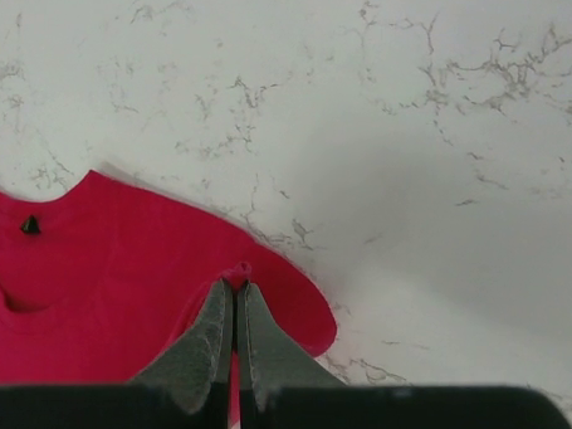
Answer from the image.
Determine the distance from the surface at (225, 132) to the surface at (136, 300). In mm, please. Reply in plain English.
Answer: Straight-line distance, the surface at (225, 132) to the surface at (136, 300): 119 mm.
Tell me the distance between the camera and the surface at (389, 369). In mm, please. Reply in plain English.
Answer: The photo places the surface at (389, 369) at a depth of 234 mm.
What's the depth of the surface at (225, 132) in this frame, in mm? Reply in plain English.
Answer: The depth of the surface at (225, 132) is 293 mm.
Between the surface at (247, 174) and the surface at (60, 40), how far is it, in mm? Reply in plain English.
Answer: Measured point to point, the surface at (60, 40) and the surface at (247, 174) are 216 mm apart.
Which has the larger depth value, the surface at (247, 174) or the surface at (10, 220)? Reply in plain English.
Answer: Between the surface at (247, 174) and the surface at (10, 220), the one lying at greater depth is the surface at (10, 220).
